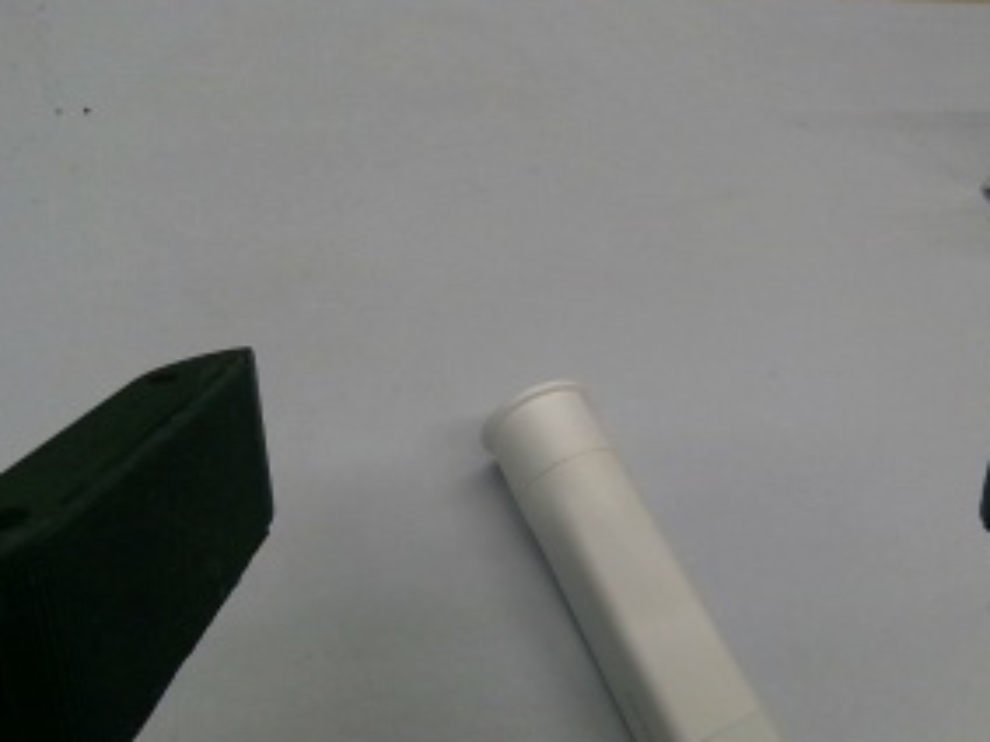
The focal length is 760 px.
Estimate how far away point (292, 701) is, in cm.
14.3
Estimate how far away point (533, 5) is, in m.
0.328
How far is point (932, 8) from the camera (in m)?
0.411
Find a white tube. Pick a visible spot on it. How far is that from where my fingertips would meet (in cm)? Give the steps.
Where the fingertips would meet: at (645, 385), depth ≈ 11.2 cm
White tube: at (697, 722), depth ≈ 13.6 cm
Ahead = object depth - fingertip depth = 13.6 - 11.2 = 2.4 cm
Right of the fingertips ≈ 1.2 cm
Down from the fingertips ≈ 6.1 cm
Straight-line distance = √(ahead² + right² + down²) = √(2.4² + 1.2² + 6.1²) = 6.7 cm
